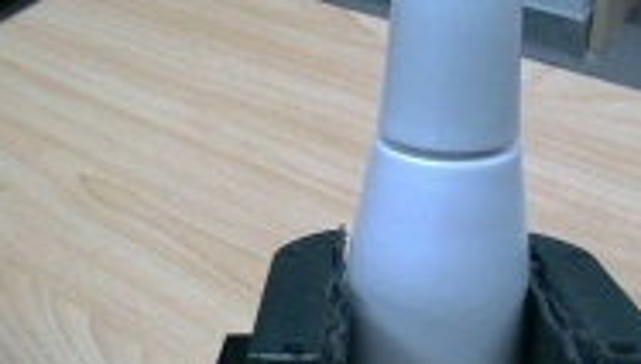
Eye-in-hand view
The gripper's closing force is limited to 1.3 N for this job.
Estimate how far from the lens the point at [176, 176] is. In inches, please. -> 13.6
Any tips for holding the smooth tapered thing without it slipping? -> Grip its wider lower part firmly but gently.
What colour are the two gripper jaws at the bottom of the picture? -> The gripper jaws are black.
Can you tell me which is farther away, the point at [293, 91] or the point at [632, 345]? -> point at [293, 91]
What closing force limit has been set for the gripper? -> 1.3 N
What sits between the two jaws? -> A smooth, pale bottle-like object
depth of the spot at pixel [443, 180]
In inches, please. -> 3.1
